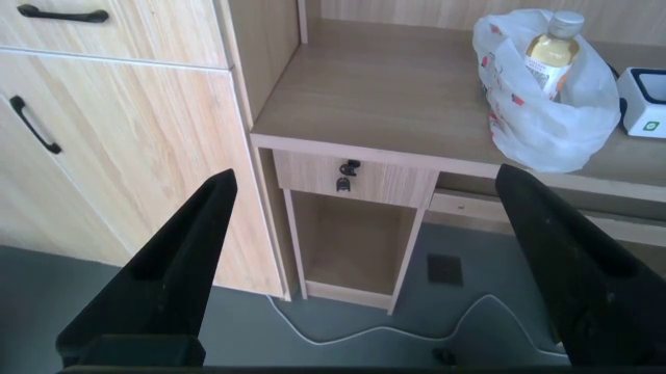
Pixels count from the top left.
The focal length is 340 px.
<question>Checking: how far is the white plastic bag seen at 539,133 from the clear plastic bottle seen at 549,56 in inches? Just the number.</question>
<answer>4.3</answer>
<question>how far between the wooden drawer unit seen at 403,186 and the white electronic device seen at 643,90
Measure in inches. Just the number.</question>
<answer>16.3</answer>
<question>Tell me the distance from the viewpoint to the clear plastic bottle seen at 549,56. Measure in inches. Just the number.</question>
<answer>18.8</answer>
